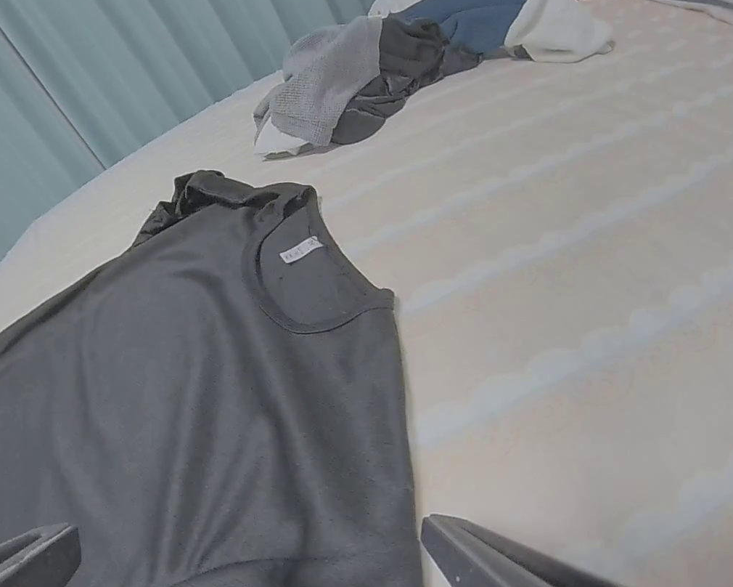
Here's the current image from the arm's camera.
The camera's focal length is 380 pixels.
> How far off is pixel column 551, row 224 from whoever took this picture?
24.2 centimetres
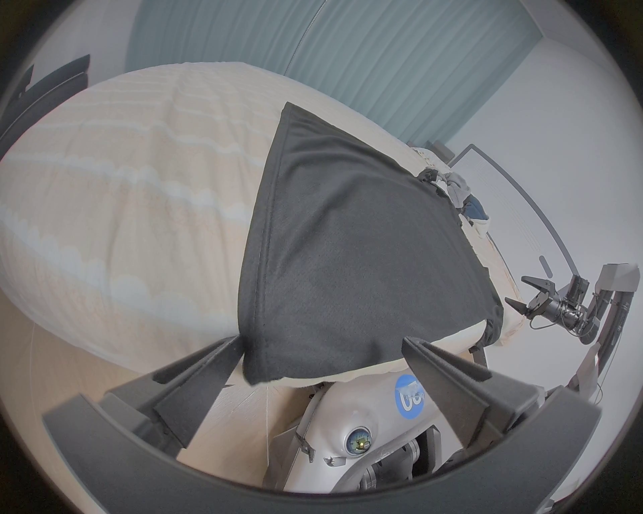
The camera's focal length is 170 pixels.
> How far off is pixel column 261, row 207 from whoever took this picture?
12.3 centimetres
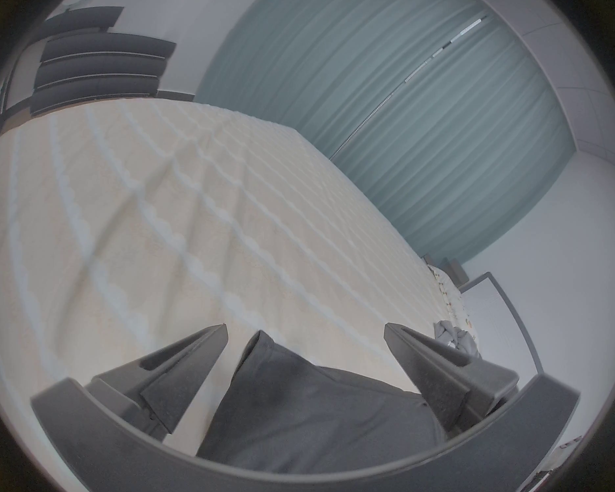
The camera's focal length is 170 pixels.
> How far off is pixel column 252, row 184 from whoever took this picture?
30.0 centimetres
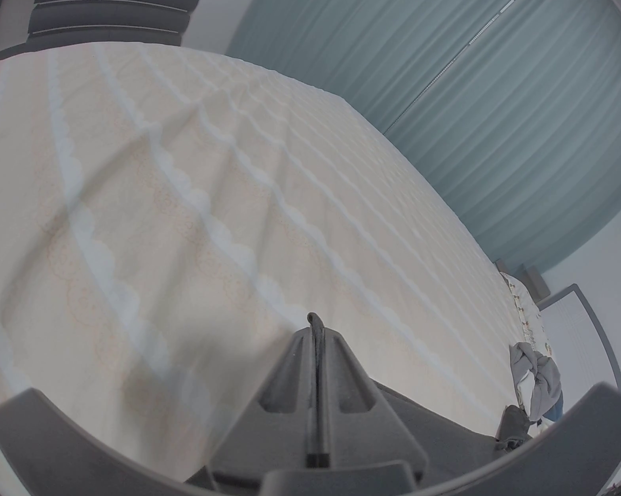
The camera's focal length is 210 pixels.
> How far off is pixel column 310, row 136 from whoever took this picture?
33.8 centimetres
